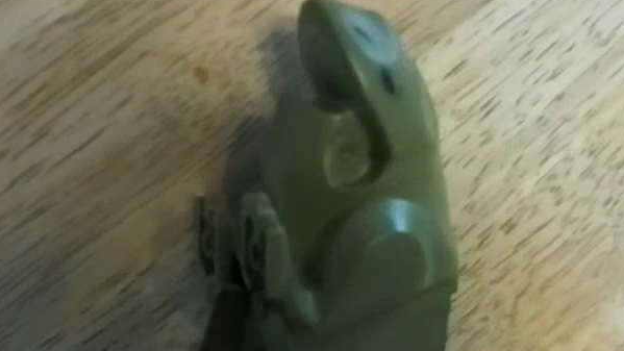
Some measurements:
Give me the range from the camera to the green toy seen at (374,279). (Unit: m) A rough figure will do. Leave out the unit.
0.16
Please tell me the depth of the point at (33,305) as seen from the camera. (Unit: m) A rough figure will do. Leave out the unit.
0.18
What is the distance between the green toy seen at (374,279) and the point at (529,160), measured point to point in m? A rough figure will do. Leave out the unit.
0.09
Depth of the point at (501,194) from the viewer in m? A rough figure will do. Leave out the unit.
0.23
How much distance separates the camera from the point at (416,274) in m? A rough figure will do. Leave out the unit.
0.16
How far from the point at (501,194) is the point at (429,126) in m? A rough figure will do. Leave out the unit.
0.07
